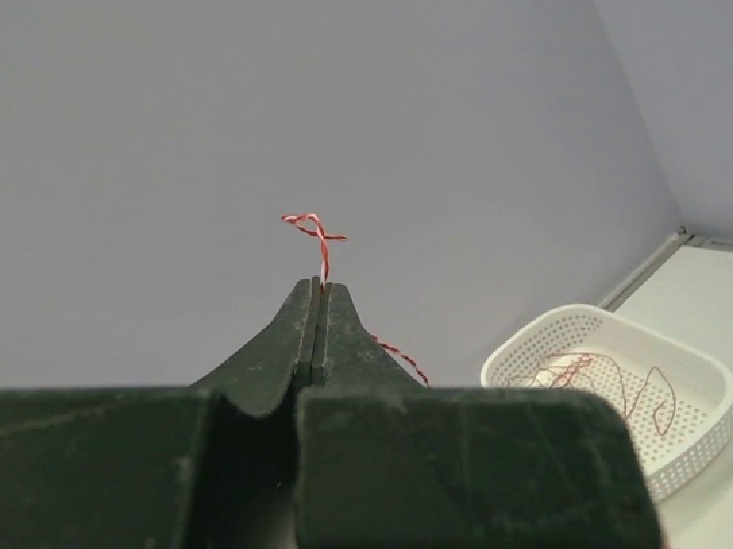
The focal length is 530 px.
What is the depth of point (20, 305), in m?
0.635
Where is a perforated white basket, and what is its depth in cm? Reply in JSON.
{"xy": [539, 356], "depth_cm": 93.8}
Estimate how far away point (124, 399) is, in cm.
3.4
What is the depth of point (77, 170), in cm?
64.0
